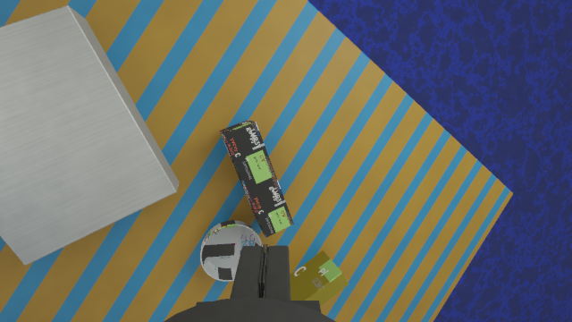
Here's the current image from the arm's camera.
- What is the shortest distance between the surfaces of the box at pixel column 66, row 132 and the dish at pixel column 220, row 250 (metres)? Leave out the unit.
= 0.053
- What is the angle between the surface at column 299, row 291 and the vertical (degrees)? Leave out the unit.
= 0
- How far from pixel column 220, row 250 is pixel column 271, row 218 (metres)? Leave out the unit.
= 0.074
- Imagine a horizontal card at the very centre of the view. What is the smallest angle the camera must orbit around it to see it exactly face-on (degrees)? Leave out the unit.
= 20
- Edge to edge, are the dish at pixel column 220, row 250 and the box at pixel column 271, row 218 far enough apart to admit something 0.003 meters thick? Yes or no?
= Yes.
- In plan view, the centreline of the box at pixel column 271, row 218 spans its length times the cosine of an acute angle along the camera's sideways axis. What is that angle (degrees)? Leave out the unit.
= 70
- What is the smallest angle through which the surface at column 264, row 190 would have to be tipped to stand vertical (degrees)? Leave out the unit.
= 90
